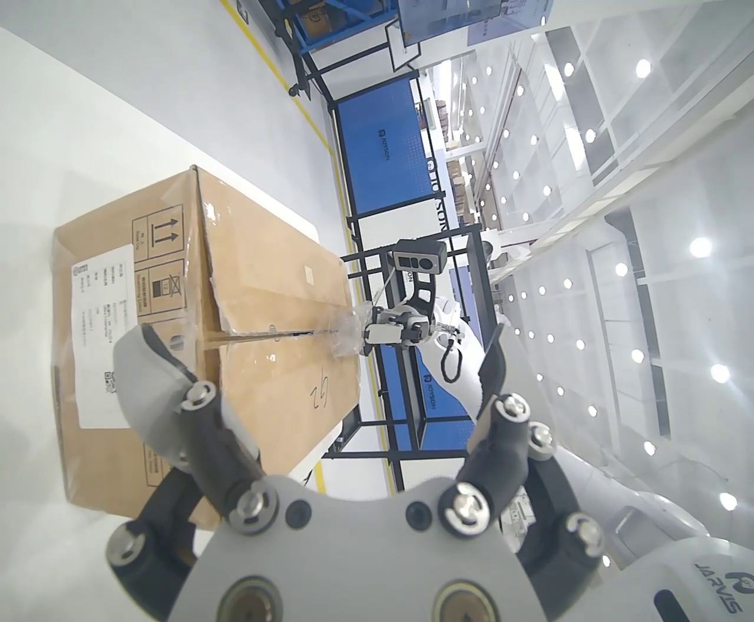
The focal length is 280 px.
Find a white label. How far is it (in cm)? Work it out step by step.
Pixel: (103, 288)
Edge pixels: (101, 254), (108, 428)
Size in the image = √((108 − 101)² + (428 − 254)²) = 174 px
Physical size ≈ 12.8 cm
Distance = focal length × physical size ÷ size in the image = 280 × 12.8 ÷ 174 = 20.6 cm
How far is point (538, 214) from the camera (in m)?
4.666
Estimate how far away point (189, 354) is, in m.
0.172
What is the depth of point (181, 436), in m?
0.067
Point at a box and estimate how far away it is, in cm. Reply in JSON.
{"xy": [184, 255], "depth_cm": 17.9}
